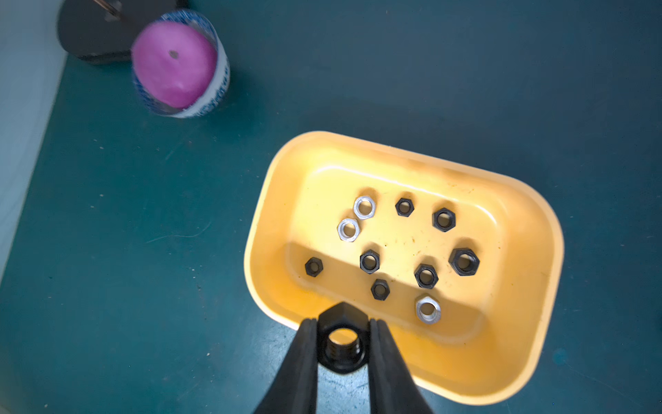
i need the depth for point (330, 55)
29.9 centimetres
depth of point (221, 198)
30.8 centimetres
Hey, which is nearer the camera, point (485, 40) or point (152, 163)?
Point (485, 40)
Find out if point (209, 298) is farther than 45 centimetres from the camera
No
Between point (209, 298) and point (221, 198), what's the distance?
12.1 centimetres
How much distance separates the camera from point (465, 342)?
23.0 centimetres
